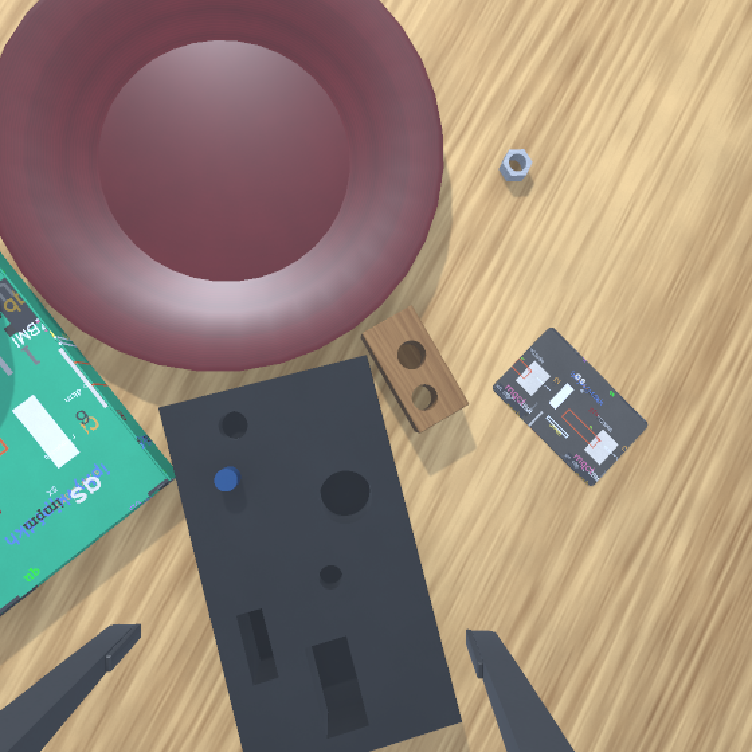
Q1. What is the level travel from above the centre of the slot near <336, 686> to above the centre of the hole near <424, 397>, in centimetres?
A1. 15.9

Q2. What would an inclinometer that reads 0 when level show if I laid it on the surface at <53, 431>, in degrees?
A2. 0

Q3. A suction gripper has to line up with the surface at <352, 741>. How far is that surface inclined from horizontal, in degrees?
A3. 0

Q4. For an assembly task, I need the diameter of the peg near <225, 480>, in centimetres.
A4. 1.2

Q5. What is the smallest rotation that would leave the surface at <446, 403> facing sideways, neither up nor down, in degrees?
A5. 90

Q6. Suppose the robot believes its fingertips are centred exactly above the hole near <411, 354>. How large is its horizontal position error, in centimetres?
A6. 10.5

